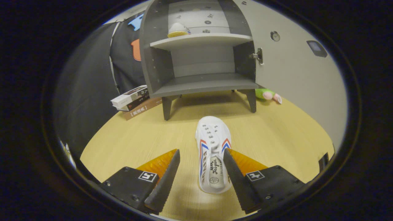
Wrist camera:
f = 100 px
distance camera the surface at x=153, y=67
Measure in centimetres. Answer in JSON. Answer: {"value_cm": 28.8}
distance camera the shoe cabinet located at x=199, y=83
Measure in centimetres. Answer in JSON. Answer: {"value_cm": 34.7}
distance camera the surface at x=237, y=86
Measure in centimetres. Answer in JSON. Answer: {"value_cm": 29.2}
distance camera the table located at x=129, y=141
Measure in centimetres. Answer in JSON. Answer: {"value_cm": 28.2}
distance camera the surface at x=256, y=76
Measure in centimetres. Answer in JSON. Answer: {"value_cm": 27.9}
